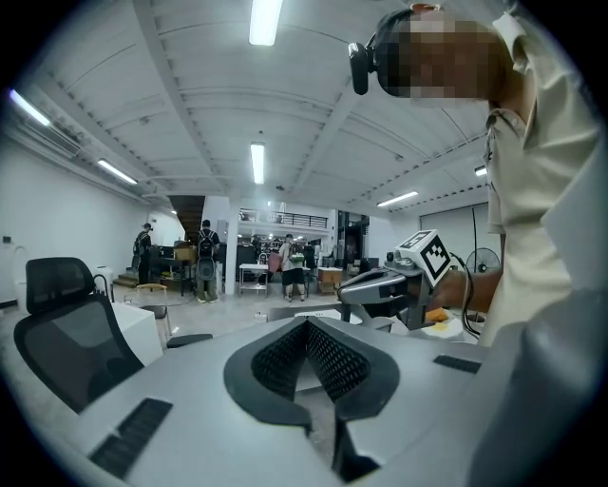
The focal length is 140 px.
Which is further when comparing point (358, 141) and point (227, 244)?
point (227, 244)

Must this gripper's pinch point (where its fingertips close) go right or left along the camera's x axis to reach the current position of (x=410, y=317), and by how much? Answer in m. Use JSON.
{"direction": "right", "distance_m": 0.167}

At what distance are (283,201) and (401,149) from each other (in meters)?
3.04

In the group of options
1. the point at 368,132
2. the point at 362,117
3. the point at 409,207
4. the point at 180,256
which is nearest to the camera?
the point at 362,117

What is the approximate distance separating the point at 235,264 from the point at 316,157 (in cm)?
315.8

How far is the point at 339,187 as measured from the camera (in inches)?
136.23

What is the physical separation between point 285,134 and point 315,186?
1832 mm

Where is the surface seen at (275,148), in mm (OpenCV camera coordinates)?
(-471, -1637, 2123)

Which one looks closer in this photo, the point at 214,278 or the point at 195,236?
the point at 214,278

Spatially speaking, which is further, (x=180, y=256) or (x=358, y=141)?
(x=180, y=256)

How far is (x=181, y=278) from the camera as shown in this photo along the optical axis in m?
2.74

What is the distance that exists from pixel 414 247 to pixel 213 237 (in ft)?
10.65

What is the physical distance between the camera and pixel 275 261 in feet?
13.26

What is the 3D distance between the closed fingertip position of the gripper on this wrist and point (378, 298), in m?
0.14

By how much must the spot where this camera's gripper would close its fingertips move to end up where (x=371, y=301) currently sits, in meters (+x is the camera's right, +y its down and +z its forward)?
(0.094, 0.029, 0.086)

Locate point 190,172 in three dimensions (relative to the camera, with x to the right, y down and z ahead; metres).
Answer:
(-2.686, -1.740, 2.656)

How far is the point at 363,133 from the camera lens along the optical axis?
1641 mm

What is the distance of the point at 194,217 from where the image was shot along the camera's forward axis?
164.71 inches

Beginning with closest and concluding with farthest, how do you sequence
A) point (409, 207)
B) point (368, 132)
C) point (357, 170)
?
1. point (368, 132)
2. point (357, 170)
3. point (409, 207)

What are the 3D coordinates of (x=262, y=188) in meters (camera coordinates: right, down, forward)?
(-1.146, -1.589, 3.742)

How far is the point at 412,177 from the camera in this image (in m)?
2.28

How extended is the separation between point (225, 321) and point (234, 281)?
1.56 meters

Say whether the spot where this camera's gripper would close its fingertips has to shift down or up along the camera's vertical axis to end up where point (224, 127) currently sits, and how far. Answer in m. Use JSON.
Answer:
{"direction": "up", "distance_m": 1.760}

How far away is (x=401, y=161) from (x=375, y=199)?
1.73 m

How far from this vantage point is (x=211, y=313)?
2204 mm

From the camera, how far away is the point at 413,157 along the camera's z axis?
1871 mm

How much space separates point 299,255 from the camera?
333.4 centimetres
